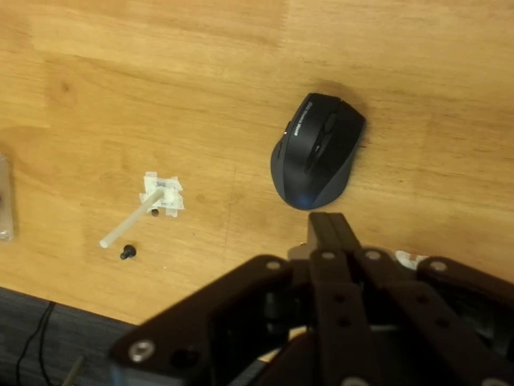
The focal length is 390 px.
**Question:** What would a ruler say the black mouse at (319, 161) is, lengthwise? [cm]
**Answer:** About 10.3 cm

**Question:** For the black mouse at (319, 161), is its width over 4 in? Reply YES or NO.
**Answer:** NO

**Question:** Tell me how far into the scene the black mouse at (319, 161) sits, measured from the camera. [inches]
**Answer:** About 12.7 in

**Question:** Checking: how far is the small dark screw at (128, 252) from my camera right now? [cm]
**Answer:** About 43.2 cm

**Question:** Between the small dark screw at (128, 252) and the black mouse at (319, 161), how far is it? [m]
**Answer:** About 0.239 m

